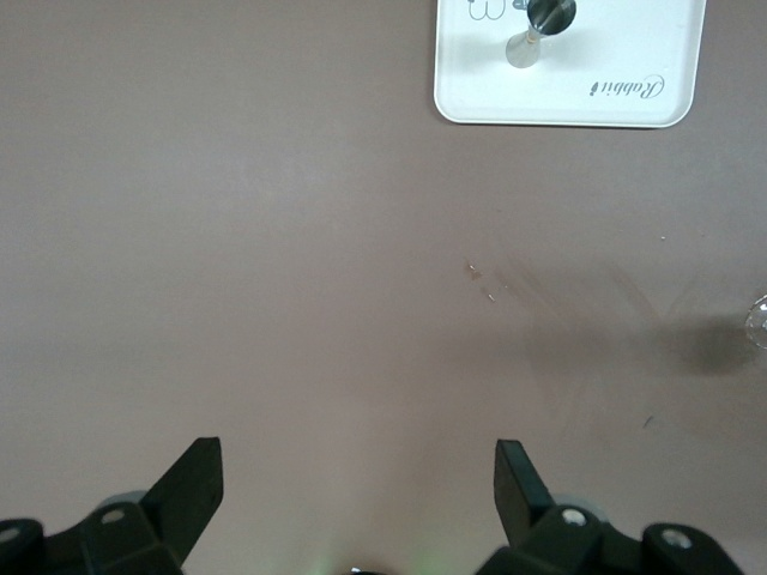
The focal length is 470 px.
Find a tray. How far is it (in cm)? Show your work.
Position in the image: (623, 72)
Endpoints: (434, 64), (698, 64)
Size in pixels = 698 − 434 = 264 px
Real size ≈ 31.4 cm
Depth = focal length × real size ÷ size in pixels = 470 × 31.4 ÷ 264 = 55.9 cm
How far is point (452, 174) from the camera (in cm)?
58.6
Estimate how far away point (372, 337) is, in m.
0.624
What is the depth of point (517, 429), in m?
0.637
